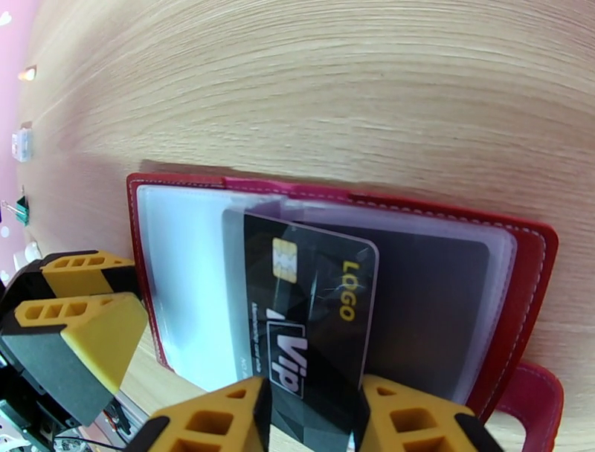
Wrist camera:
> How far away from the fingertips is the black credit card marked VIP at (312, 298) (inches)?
1.3 inches
